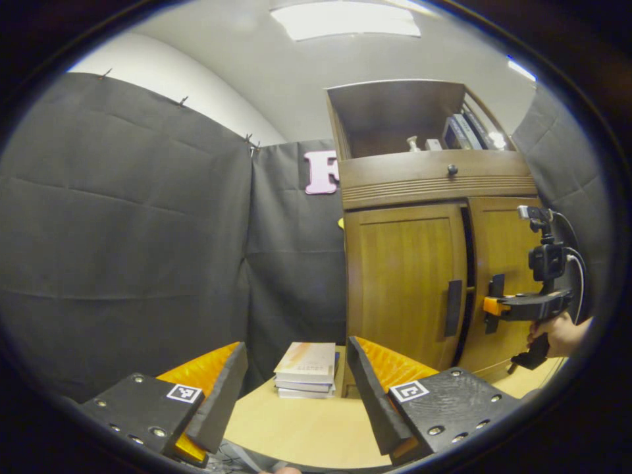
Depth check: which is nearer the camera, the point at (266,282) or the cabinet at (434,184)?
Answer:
The cabinet at (434,184) is nearer the lens.
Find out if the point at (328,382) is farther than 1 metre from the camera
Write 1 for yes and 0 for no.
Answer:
0
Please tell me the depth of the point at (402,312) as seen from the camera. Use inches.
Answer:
It's about 16.7 inches away.
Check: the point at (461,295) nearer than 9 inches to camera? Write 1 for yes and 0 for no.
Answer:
0
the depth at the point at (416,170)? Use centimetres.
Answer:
47.6 centimetres or so.
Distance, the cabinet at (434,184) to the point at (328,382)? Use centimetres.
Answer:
Straight line: 65.7 centimetres.
